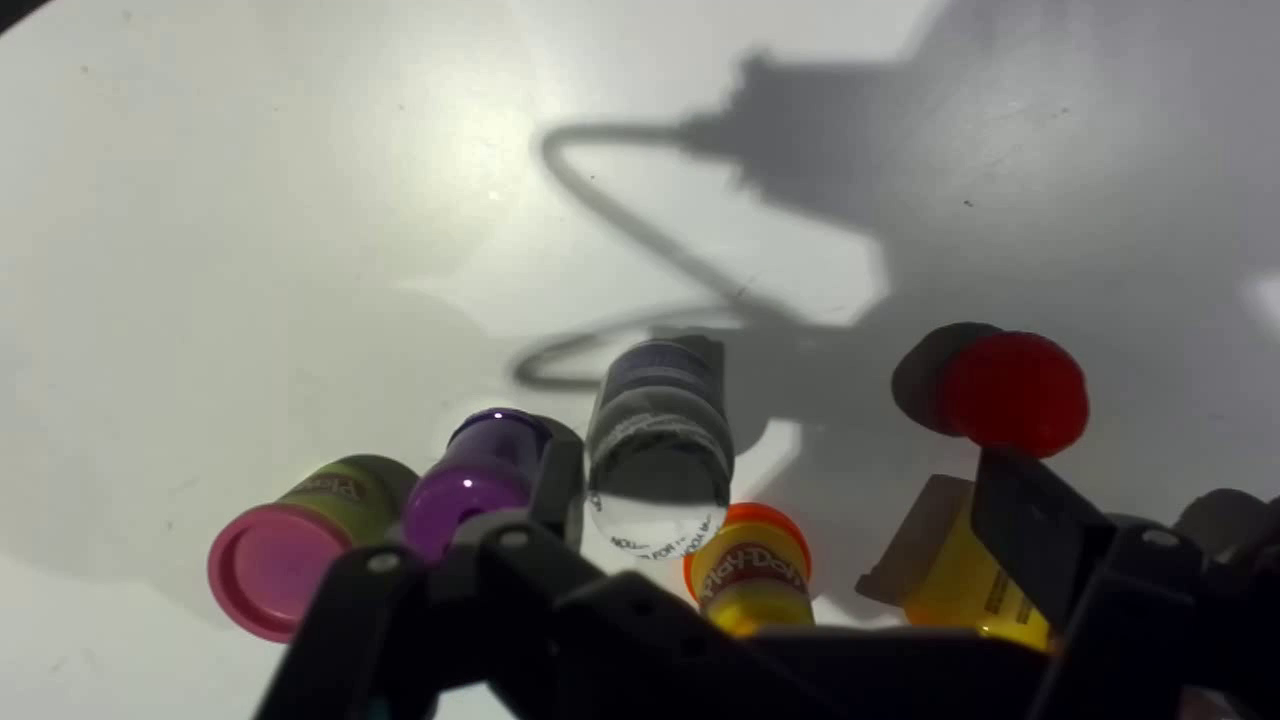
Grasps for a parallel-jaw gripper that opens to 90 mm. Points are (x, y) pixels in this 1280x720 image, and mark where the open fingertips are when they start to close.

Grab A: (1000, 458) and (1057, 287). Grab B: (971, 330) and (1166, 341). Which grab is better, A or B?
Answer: A

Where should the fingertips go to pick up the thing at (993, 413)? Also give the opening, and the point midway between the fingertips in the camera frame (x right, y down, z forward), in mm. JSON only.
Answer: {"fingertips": [[936, 446], [1055, 307]], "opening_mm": 64, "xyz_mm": [127, 5, 265]}

